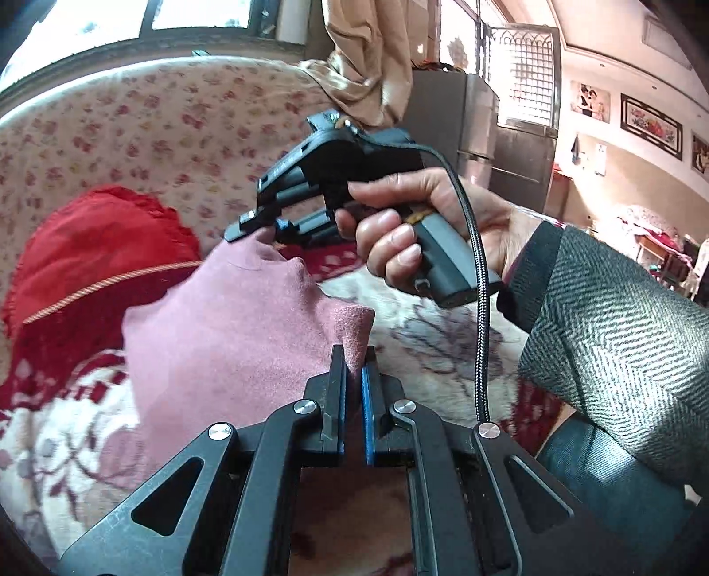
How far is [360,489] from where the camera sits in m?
0.15

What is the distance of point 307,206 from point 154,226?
337 mm

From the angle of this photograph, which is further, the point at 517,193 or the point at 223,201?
the point at 517,193

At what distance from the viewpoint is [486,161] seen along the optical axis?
3.743ft

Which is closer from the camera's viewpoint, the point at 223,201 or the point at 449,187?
the point at 449,187

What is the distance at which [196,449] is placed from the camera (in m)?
0.05

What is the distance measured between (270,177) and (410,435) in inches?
7.43

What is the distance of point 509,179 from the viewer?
6.417 feet

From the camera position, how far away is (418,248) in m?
0.16

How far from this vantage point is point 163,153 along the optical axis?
0.40 metres

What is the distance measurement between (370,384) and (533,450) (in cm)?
22.6

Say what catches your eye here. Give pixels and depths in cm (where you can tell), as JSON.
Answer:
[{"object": "red-and-cream floral blanket", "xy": [442, 336], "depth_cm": 29.7}, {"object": "braided black cable", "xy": [481, 311]}]

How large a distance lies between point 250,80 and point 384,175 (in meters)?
0.59

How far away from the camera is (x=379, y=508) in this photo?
0.14 m

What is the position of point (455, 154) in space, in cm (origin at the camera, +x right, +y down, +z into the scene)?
(42.9, -56.6, 97.1)

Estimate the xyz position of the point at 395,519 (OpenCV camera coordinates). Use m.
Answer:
(0.029, 0.154, 0.135)

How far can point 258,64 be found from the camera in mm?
488

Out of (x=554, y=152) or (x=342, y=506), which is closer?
(x=342, y=506)
